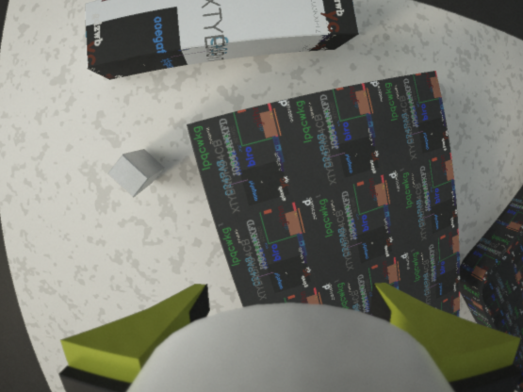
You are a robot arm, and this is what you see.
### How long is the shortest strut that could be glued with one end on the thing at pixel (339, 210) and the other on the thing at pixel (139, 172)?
1.1 inches

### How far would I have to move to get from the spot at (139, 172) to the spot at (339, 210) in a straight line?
5.0 inches

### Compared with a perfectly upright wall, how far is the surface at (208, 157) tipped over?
90°

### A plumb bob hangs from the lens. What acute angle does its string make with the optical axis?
14°

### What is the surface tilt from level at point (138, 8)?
0°

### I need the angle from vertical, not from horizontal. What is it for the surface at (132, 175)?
90°

